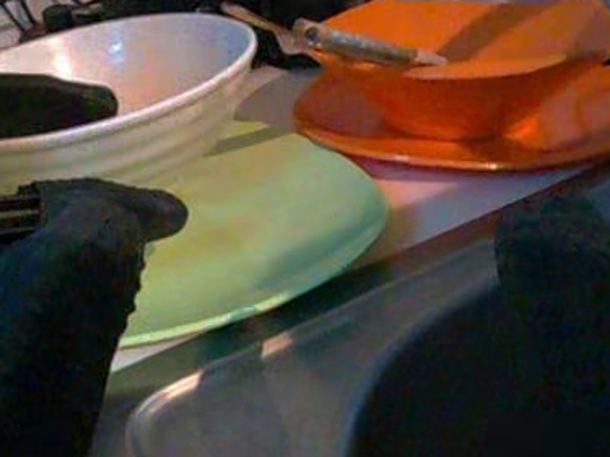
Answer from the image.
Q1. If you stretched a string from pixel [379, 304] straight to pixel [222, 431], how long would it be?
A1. about 83 millimetres

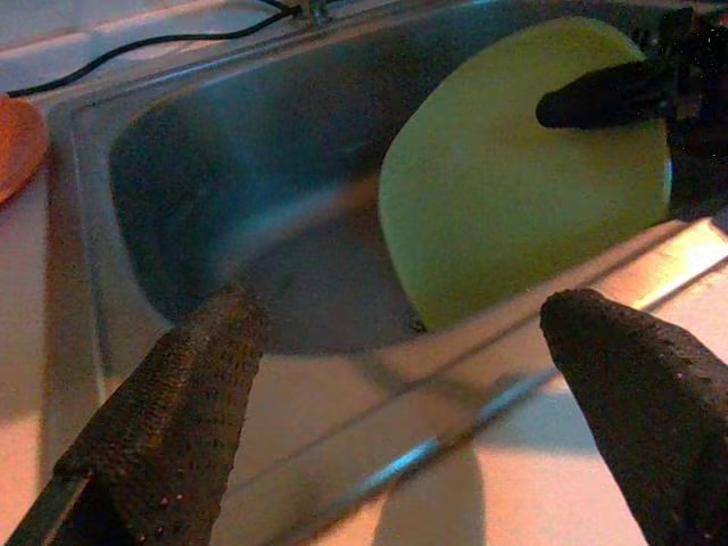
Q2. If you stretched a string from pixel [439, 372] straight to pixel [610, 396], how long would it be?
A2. about 53 millimetres

